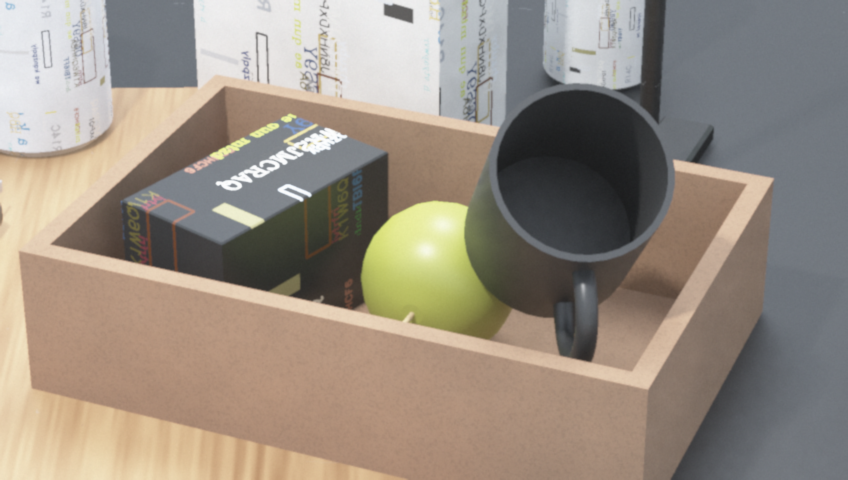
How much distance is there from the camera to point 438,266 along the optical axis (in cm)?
109.4

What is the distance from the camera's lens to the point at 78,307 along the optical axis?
1084mm

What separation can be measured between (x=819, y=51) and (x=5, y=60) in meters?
0.49

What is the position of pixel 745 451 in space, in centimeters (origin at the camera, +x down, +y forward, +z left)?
(9.6, 107.7, -14.6)

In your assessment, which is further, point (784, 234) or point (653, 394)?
point (784, 234)

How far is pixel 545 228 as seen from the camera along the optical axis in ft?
3.61

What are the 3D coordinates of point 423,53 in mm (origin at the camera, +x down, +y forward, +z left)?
(-100, 1271, 0)

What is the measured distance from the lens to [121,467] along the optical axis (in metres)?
1.06

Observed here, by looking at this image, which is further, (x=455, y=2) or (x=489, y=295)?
(x=455, y=2)

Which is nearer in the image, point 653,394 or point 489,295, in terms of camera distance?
point 653,394

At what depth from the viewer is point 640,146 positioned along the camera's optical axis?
104.7cm

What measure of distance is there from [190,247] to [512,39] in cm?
42.1

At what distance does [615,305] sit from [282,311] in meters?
0.21

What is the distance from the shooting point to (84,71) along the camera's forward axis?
4.284ft

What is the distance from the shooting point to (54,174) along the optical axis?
130.5cm

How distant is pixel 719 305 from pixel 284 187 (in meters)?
0.21

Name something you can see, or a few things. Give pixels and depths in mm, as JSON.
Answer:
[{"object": "box", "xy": [268, 214], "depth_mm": 1100}]

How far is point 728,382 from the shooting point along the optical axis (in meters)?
1.13
